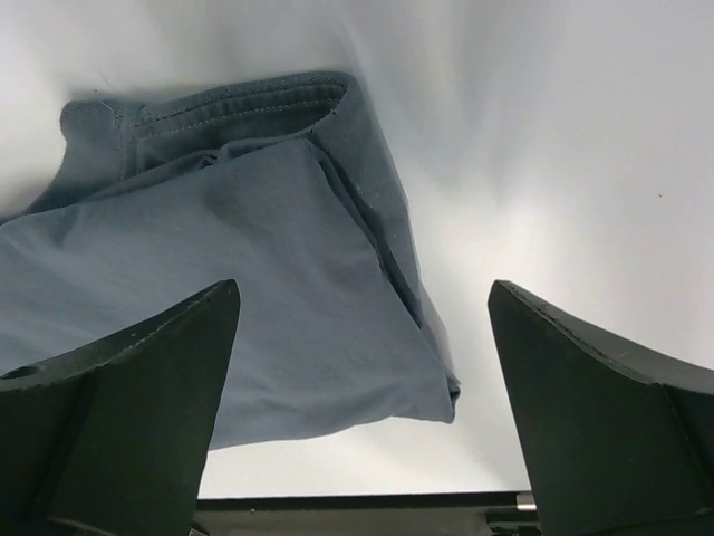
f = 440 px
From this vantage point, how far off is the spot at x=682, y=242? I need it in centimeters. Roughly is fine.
19
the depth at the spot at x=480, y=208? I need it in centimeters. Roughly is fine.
19
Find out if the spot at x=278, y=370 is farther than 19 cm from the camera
yes
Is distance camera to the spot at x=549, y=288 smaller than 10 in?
yes
